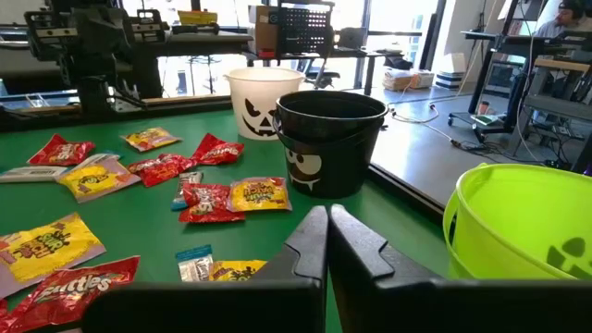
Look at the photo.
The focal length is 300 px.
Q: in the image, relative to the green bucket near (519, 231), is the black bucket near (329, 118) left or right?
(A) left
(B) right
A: A
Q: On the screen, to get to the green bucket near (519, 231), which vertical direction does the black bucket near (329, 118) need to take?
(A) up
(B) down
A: B
